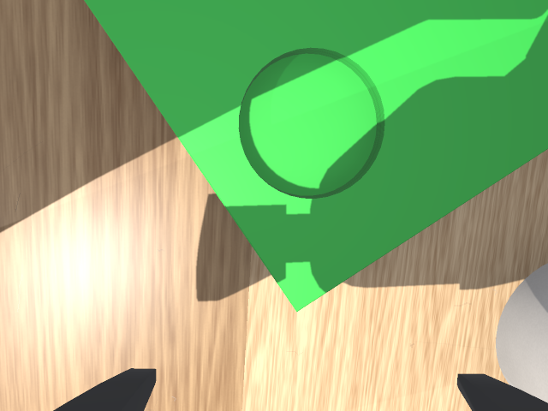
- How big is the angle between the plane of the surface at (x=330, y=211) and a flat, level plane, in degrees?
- 0 degrees
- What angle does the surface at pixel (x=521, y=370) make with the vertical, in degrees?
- 7 degrees
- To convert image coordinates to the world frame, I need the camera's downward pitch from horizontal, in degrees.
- 80 degrees
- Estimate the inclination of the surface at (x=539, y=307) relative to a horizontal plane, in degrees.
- 82 degrees
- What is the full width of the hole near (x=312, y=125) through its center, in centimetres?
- 5.3 cm
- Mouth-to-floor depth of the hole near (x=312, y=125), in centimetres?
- 0.9 cm
